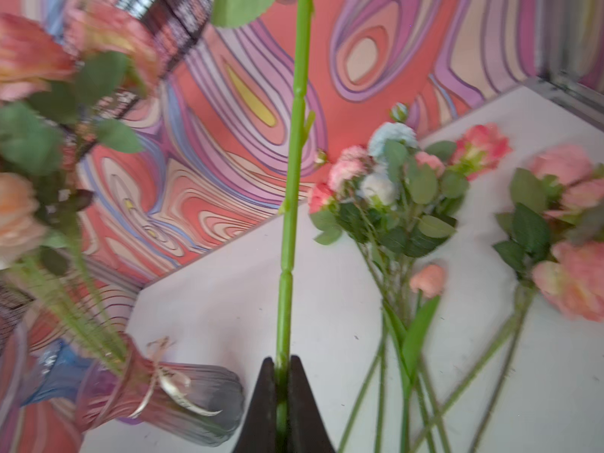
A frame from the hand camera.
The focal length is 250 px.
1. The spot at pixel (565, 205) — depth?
29.5 cm, roughly.
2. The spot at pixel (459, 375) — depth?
29.7 cm, roughly.
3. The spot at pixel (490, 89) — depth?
49.7 cm, roughly.
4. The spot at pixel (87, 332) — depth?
24.0 cm, roughly.
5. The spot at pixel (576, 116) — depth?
39.0 cm, roughly.
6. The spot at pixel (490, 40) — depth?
44.6 cm, roughly.
